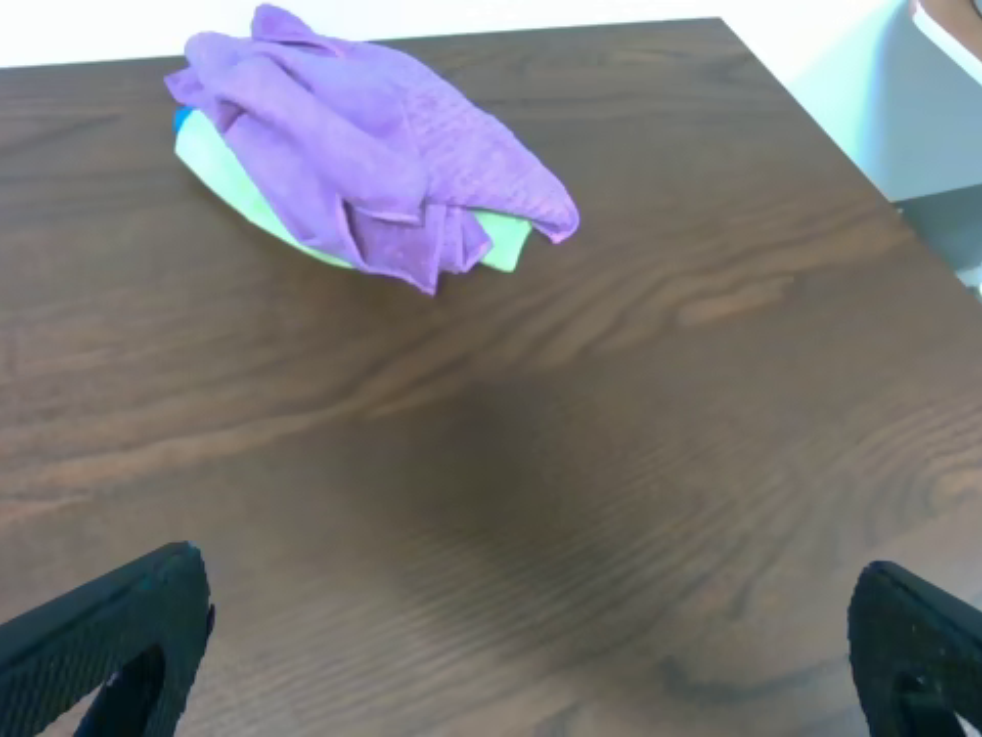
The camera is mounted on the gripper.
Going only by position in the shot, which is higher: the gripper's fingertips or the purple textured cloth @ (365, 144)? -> the purple textured cloth @ (365, 144)
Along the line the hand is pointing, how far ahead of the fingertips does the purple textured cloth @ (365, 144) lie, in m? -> 0.314 m
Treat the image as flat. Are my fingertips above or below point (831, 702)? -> above
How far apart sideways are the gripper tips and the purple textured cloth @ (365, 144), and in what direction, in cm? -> left: 9.2 cm
